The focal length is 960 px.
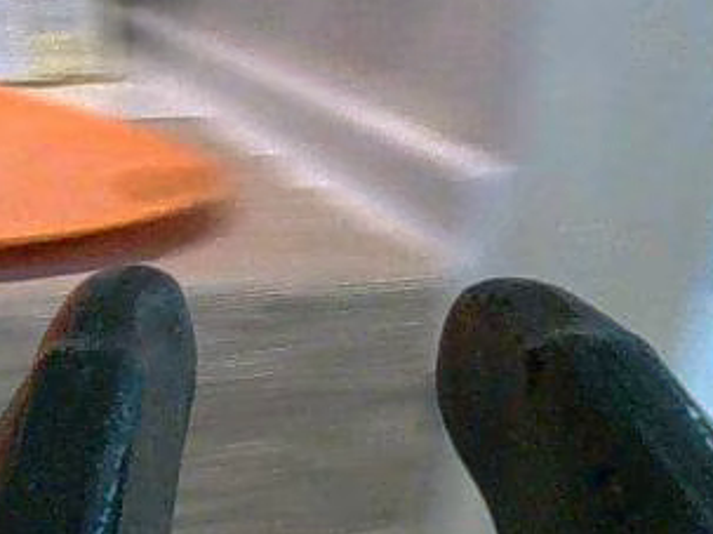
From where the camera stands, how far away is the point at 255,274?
28.5 centimetres

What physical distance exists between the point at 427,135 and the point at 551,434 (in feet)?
0.92

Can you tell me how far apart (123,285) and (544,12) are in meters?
0.24

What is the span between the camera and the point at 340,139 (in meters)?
0.40

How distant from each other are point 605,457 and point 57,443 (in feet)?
0.13

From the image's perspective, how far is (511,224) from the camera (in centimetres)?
32.9

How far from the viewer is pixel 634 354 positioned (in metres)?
0.08

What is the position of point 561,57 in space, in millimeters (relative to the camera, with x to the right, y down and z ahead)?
(65, -68, 314)

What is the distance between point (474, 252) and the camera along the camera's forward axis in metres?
0.32

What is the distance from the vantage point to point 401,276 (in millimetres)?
310

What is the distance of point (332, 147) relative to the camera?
396 mm

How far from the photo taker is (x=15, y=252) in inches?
10.18

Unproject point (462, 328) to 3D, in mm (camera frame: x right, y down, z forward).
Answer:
(11, 6, 101)

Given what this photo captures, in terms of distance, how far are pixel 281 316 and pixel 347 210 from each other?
0.06 metres

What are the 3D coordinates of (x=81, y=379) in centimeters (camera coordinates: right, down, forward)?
(-2.1, 0.8, 7.0)

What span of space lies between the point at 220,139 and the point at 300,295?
161 mm

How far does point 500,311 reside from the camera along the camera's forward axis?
9.3 centimetres
